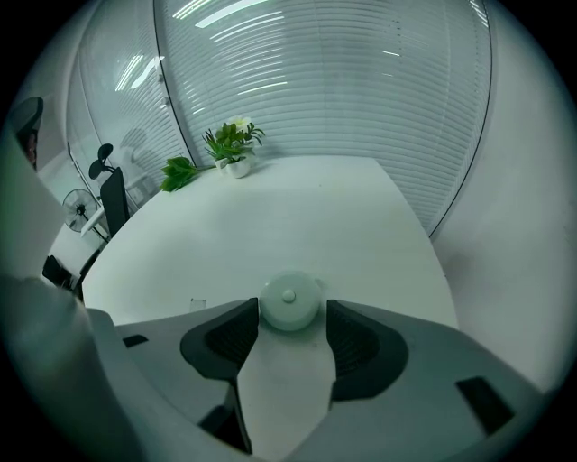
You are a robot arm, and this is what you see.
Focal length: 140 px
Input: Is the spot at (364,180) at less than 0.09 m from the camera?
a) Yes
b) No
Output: b) No
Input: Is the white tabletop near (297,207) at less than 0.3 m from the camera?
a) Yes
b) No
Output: a) Yes
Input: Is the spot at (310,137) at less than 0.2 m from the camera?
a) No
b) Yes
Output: a) No
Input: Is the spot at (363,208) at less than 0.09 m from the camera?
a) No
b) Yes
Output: a) No
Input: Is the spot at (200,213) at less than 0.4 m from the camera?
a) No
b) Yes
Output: b) Yes
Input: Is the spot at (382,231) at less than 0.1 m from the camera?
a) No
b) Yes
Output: a) No
